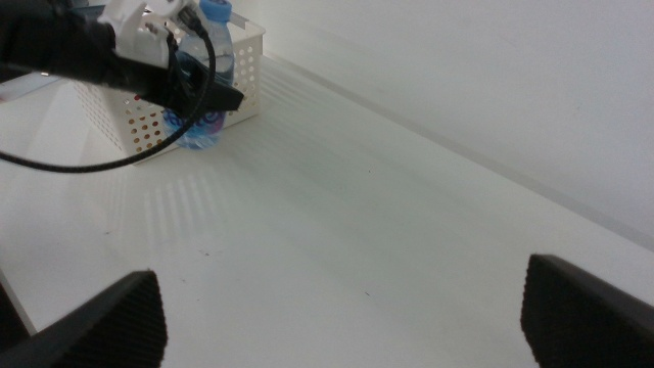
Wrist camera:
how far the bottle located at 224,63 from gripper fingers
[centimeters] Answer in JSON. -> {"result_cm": 39.2}
